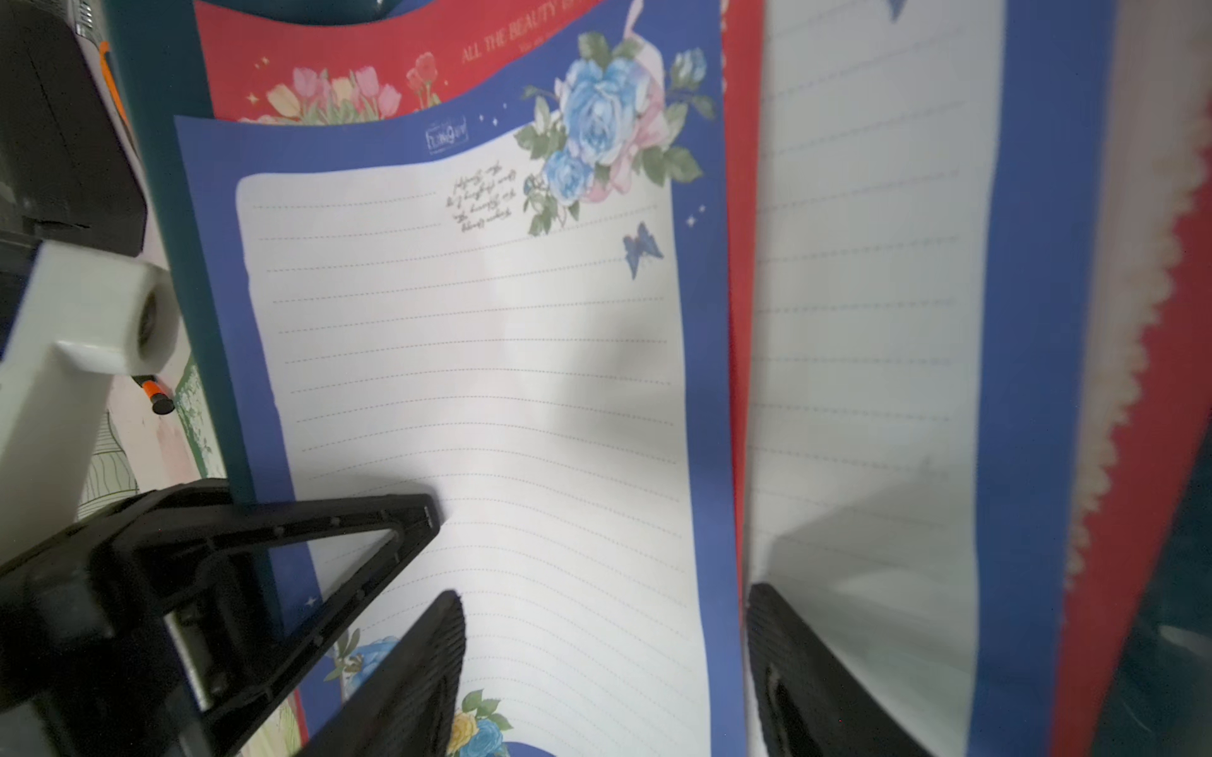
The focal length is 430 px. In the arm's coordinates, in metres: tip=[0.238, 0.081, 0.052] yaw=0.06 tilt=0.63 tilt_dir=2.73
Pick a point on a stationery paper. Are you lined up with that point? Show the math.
Stationery paper: pixel (472, 393)
Where the gripper would land if lowered vertically: (664, 541)
Offset right in the image ≈ -0.066 m
Offset up in the image ≈ 0.033 m
Image right, in the arm's axes = (cos(yaw), sin(yaw)) = (cos(0.06), sin(0.06)) = (0.998, 0.060)
Image up, in the arm's axes = (-sin(yaw), cos(yaw)) = (-0.060, 0.998)
Move = offset right × image right + offset up × image up = -0.066 × (0.998, 0.060) + 0.033 × (-0.060, 0.998) = (-0.068, 0.029) m
New position = tip + move = (0.238, 0.081) + (-0.068, 0.029) = (0.170, 0.110) m
Distance to move = √((-0.068)² + 0.029²) = 0.074 m
Lined up (within 0.02 m)? 0.074 ≥ 0.02, so no
